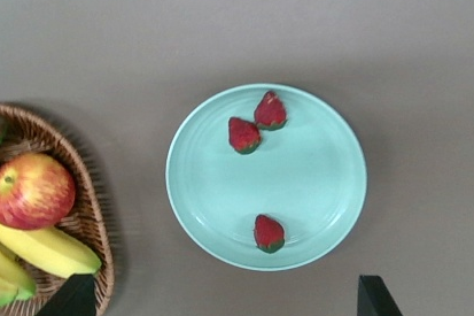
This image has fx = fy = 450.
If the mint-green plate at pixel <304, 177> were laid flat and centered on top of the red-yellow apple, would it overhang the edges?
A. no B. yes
B. yes
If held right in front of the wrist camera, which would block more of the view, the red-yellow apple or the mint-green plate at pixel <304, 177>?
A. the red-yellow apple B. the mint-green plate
B. the mint-green plate
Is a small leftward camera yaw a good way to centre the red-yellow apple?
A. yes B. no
A. yes
